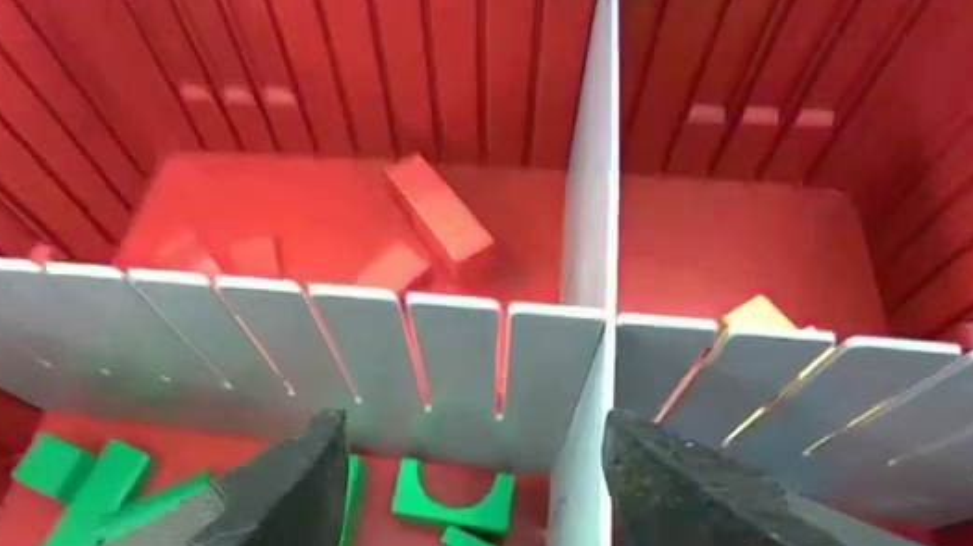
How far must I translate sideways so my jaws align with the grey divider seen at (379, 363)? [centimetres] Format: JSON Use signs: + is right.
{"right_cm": -2.7}

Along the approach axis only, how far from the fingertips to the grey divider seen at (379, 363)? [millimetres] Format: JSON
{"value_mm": 118}

